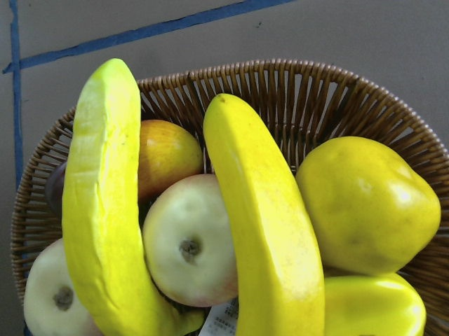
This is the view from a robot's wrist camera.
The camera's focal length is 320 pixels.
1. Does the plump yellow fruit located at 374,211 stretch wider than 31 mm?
Yep.
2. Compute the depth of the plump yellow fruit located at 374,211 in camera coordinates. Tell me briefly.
Around 151 mm.
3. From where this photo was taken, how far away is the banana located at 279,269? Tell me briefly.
138 mm.
